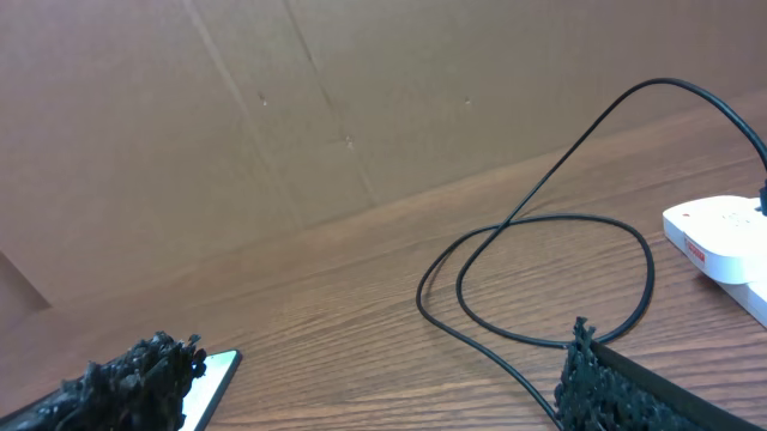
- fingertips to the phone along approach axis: 0.215 m.
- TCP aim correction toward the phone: 0.178 m to the left; 0.257 m down.
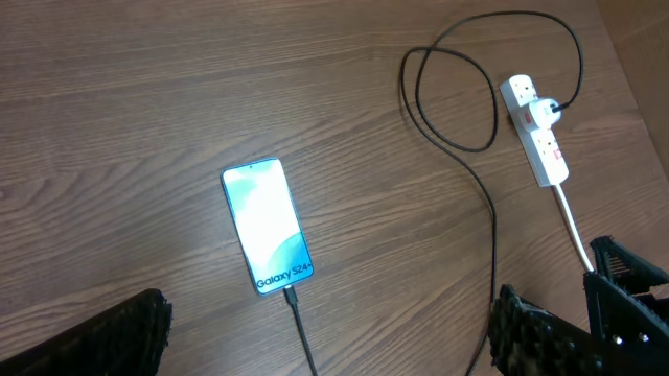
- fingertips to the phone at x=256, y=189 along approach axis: 0.306 m.
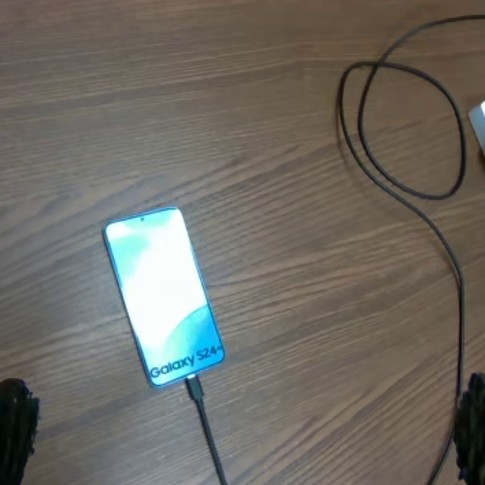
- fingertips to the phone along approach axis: 0.294 m.
